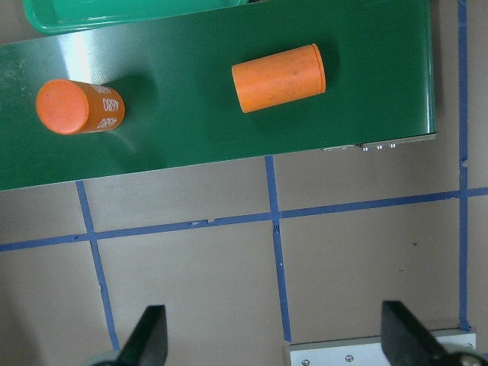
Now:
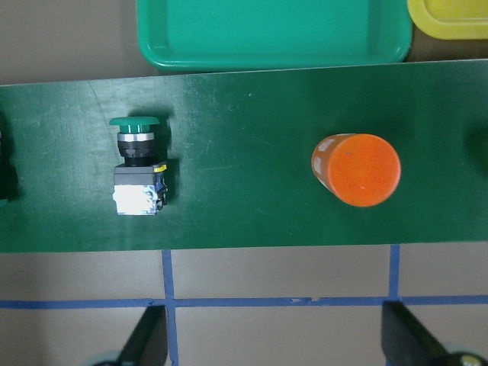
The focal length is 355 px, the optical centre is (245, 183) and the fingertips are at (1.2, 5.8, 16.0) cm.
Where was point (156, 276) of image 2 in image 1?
[76, 213]
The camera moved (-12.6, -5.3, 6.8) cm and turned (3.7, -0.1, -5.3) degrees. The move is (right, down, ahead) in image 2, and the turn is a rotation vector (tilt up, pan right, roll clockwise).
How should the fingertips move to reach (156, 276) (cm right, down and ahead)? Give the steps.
In image 1: (76, 213)
Lens distortion: small
Without the rotation = (76, 213) rotated by (-3.7, 0.1, 5.3) degrees = (73, 220)
Shift in x = 73 − 156 = -83 px
Pixels from centre = 73 − 245 = -172 px
Depth = (focal length × move right − pixels from centre × move ahead) / shift = (355 × (-12.6) − (-172) × 6.8) / (-83) = (-4473 − (-1169.6)) / (-83) = -3303.4 / (-83) = 39.8 cm
Right of the camera = (x − centre x) × depth / focal length = (156 − 245) × 39.8 / 355 = -10.0 cm
Down from the camera = (y − centre y) × depth / focal length = (276 − 183) × 39.8 / 355 = 10.4 cm
From the fingertips = (right, down, depth) − fingertips = (-10.0, 10.4, 39.8) − (1.2, 5.8, 16.0) = (-11.2, 4.6, 23.8) cm
Between the fingers? no
